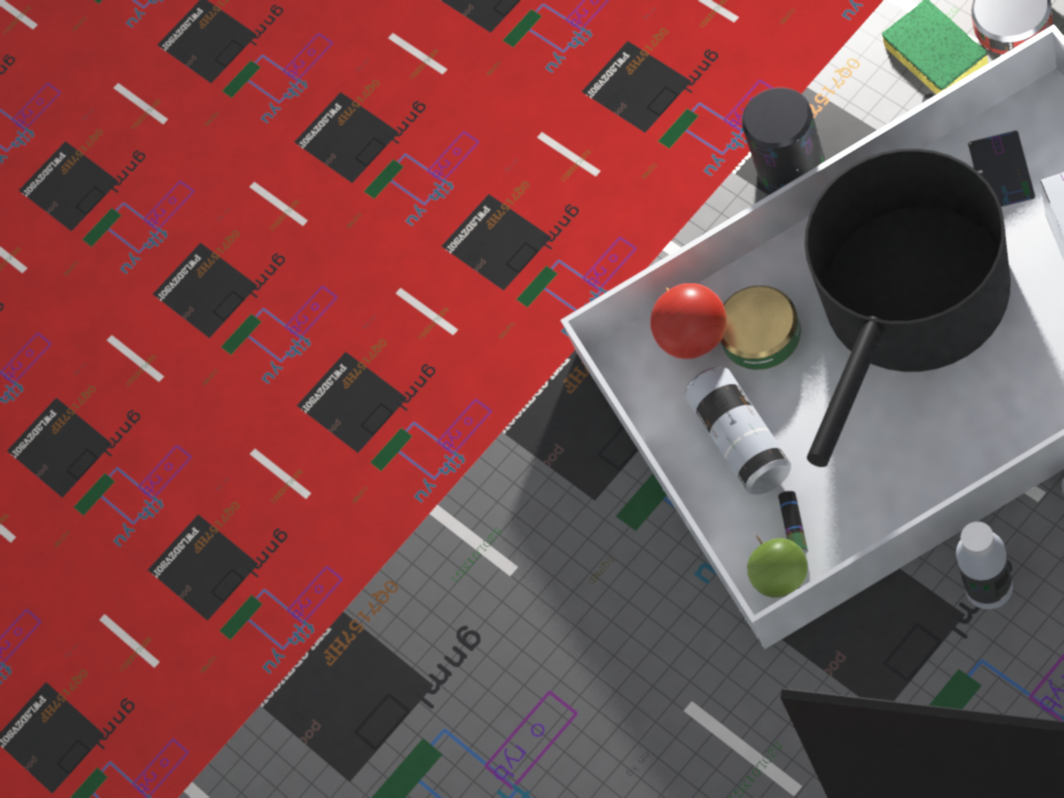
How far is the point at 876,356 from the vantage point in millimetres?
2693

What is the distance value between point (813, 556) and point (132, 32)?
6.698 feet

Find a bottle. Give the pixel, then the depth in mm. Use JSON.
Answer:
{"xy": [983, 567], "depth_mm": 2493}

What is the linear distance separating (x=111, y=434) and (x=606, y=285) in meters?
0.779

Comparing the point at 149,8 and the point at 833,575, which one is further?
the point at 149,8

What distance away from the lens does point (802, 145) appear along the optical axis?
2.750 m

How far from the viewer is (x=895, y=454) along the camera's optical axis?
266.9 centimetres

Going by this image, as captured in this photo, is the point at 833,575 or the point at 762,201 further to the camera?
the point at 762,201

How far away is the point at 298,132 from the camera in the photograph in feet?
13.555

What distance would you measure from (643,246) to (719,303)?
120.0cm

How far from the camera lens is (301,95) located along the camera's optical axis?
13.652ft

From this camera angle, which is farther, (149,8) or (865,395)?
(149,8)

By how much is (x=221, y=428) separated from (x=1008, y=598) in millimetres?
1648

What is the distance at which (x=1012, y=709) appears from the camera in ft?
8.302

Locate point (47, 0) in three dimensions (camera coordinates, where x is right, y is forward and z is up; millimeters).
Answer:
(-801, 4368, 659)

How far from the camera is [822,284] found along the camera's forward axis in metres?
2.744

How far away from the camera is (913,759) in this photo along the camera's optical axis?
7.158 ft

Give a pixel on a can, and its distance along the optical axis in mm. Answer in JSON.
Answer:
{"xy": [738, 430], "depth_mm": 2663}

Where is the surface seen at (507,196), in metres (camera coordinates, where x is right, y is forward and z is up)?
(-0.037, 3.989, 0.306)
